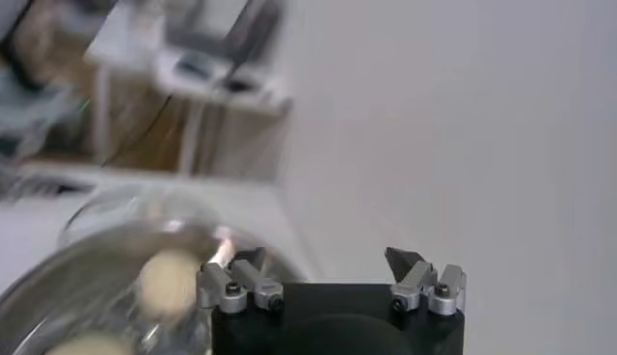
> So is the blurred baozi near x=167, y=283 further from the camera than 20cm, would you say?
Yes.
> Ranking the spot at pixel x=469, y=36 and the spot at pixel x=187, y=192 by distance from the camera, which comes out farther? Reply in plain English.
the spot at pixel x=187, y=192
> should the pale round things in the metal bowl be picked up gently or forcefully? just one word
gently
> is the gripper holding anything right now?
no, there's nothing between its fingers.
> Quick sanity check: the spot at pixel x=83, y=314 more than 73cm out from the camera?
No.
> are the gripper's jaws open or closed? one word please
open
